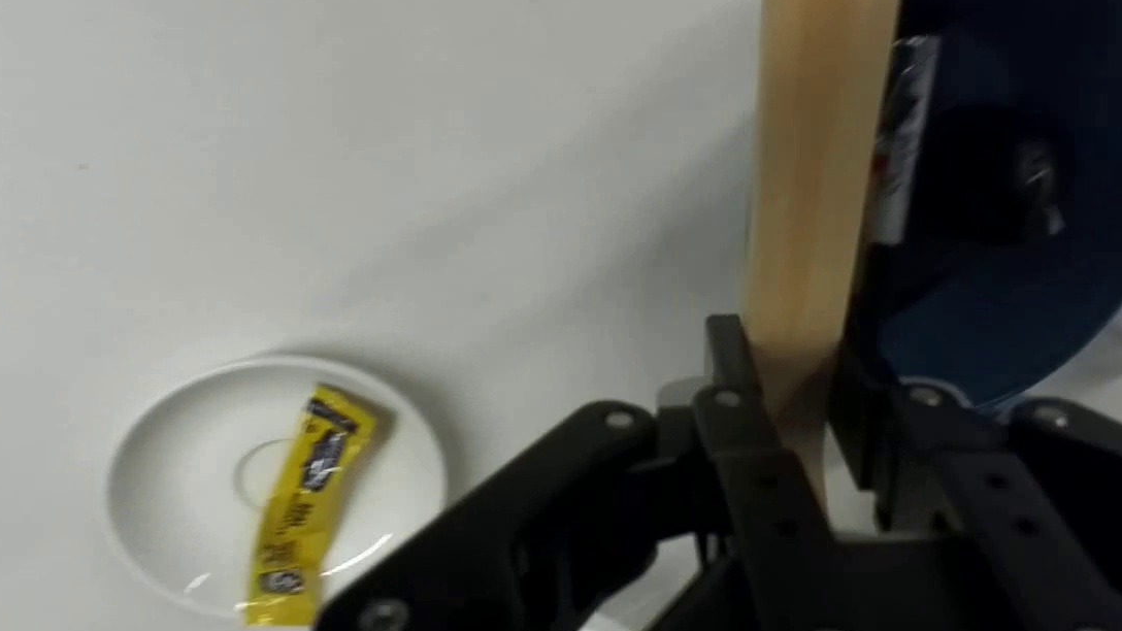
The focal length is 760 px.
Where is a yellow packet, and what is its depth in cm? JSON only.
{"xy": [306, 504], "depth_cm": 29.5}
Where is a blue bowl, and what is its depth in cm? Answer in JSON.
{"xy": [1110, 103], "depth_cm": 29.5}
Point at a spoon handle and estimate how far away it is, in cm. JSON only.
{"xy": [826, 103], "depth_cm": 12.1}
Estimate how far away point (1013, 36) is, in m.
0.296
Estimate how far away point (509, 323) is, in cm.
31.1
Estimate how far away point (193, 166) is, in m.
0.260
